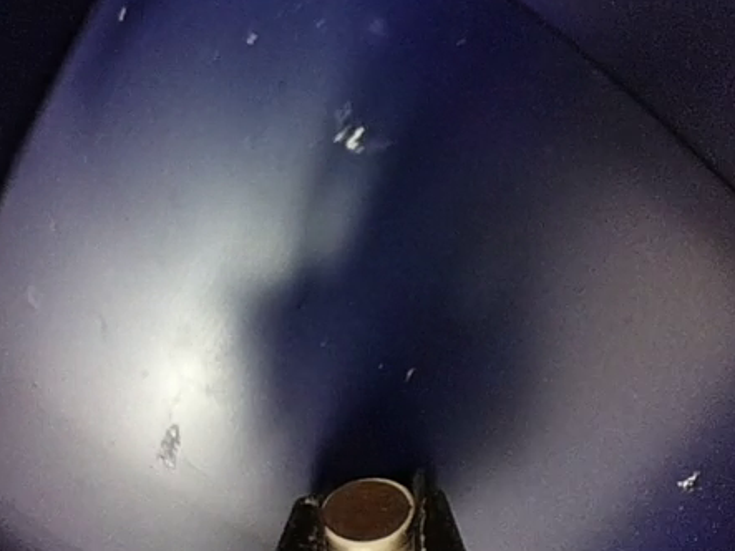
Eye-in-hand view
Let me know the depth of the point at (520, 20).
7.8 cm
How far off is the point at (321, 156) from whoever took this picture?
8.4 cm
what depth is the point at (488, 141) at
8.3 cm
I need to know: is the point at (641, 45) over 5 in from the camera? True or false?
False
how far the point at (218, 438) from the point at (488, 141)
6.9 cm
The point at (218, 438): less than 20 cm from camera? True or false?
True
